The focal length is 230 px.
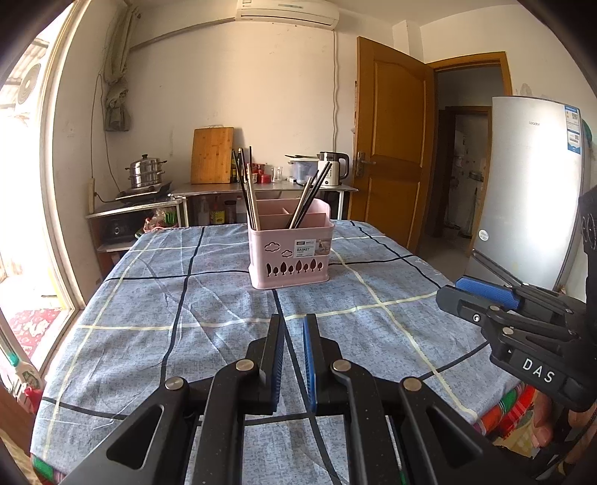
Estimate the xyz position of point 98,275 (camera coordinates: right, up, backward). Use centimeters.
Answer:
(-141.8, -10.3, -119.6)

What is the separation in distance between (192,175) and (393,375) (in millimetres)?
1751

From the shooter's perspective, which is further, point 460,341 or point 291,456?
point 460,341

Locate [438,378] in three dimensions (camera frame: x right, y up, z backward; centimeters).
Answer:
(18.3, -15.0, -22.5)

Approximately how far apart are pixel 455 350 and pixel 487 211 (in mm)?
878

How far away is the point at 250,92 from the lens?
1393 millimetres

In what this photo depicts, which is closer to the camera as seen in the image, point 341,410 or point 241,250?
point 341,410

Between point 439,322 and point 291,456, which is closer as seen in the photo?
point 291,456

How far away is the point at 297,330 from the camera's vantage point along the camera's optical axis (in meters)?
0.315

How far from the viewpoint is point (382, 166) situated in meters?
1.534

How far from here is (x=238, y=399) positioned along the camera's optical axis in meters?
0.064

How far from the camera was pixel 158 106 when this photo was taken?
4.059ft

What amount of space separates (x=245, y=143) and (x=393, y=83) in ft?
4.130

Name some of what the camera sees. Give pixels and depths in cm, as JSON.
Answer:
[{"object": "blue checked tabletop", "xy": [149, 298], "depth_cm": 34.7}]

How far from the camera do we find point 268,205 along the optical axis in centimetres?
43.8

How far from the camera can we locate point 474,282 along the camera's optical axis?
5.62 inches

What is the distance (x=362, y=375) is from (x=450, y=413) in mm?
36

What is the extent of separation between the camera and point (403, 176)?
5.289 ft
